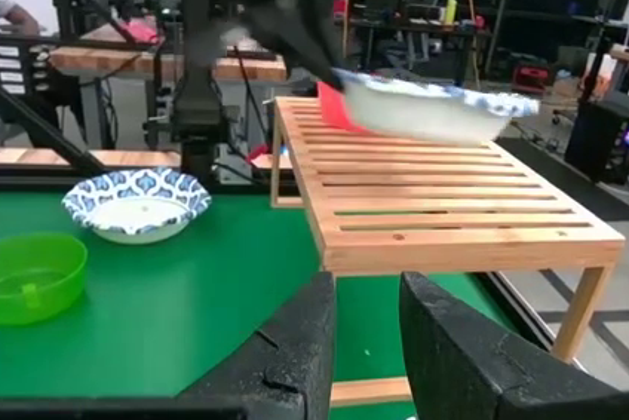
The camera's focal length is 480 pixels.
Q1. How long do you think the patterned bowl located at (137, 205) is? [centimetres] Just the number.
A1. 15.8

